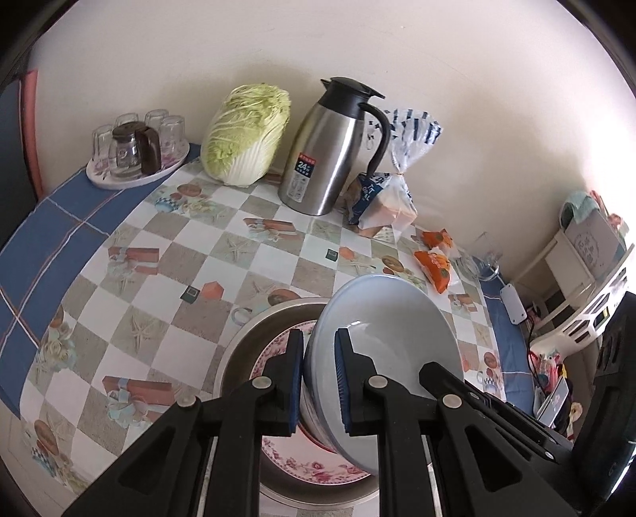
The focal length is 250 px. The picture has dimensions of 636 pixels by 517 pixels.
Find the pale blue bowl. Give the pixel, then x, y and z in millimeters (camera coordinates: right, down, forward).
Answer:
[391,342], at (49, 45, 151)

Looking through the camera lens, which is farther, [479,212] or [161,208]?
[479,212]

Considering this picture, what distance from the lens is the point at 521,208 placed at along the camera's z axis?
0.515m

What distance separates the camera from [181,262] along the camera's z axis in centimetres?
32.2

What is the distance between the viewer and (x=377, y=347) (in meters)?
0.148

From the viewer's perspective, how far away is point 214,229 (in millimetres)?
383

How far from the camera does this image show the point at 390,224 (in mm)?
465

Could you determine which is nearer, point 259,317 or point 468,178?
point 259,317

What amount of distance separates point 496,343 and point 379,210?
42.1 cm

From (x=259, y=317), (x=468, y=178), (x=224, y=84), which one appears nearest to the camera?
(x=259, y=317)

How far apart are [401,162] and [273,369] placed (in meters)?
0.432

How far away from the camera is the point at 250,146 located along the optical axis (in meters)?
0.381

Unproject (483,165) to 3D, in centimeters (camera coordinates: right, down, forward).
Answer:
(42.3, -27.4, 47.1)

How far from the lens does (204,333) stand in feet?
0.902

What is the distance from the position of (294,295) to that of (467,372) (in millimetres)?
353

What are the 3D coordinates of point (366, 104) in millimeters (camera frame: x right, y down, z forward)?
(85, -292, 344)

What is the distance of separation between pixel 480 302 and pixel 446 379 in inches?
20.17

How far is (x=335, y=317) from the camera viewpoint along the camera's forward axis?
0.429 feet
